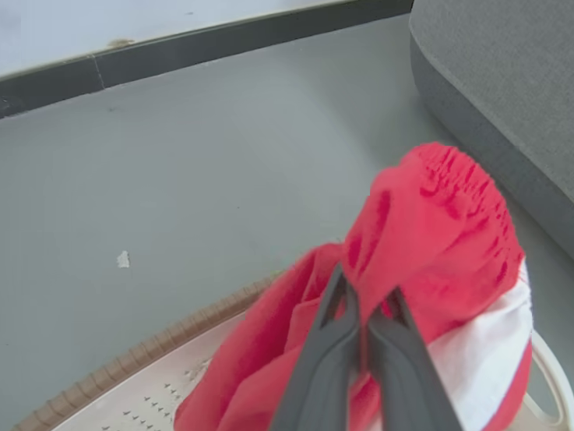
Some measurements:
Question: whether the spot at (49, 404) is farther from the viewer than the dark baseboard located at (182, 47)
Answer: No.

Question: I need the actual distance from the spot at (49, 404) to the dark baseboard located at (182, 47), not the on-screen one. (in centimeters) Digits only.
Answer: 43.5

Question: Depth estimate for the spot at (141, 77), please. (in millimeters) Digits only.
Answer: 515

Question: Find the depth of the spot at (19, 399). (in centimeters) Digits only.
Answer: 32.9

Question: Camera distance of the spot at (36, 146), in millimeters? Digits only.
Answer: 456

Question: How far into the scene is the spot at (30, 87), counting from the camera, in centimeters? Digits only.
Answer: 46.2

